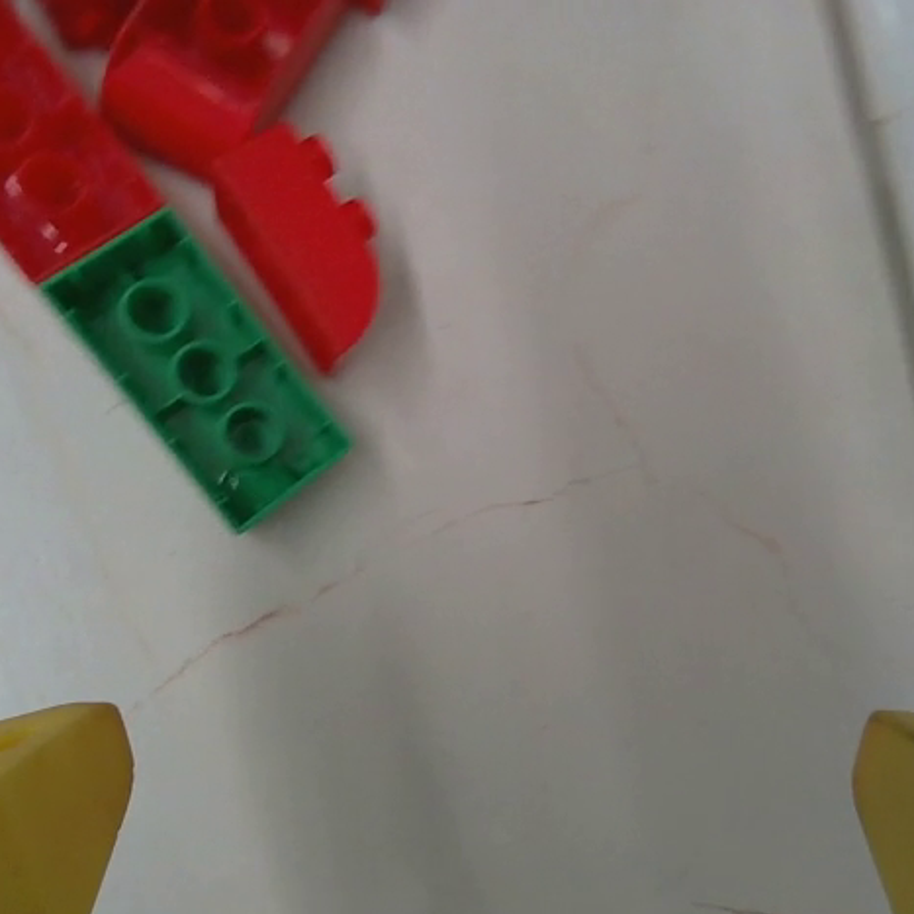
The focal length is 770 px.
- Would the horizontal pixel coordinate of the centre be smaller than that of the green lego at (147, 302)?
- No
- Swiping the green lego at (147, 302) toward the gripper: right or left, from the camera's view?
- Right
